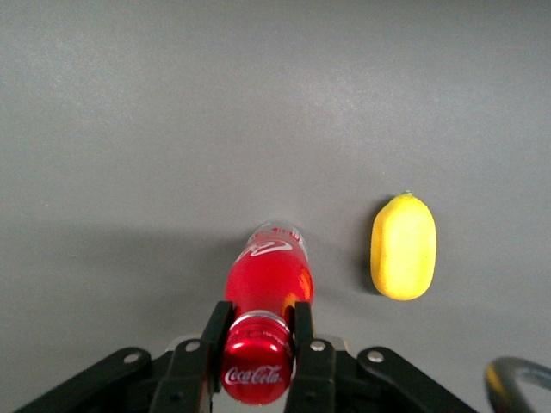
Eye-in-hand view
> Knock the bottle at (269, 279) into the lemon: which way does the lemon go on camera, left or right?
right
> Scanning the picture left to right like English text, which would you reach first, the bottle at (269, 279) or the lemon?
the bottle
> If a lamp at the camera lit two equally pale objects, which would get less light, the lemon or the bottle at (269, 279)?
the lemon
> Making a collage where they overlap and the real depth order is kept, which of the bottle at (269, 279) or the lemon goes in front?
the bottle
